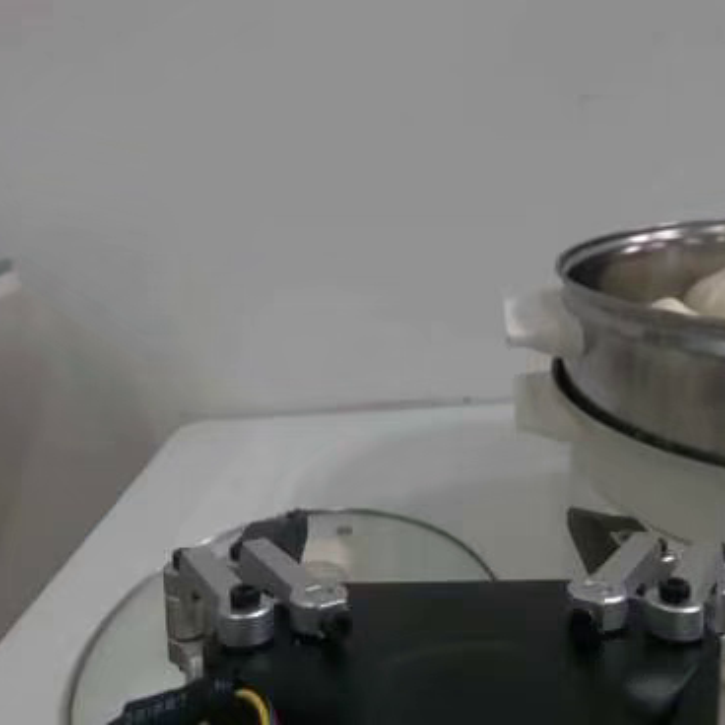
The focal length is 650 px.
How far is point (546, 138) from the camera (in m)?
0.664
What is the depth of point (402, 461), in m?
0.660
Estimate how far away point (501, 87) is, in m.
0.649
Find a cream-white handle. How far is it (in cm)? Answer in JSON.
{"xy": [542, 326], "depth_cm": 39.0}
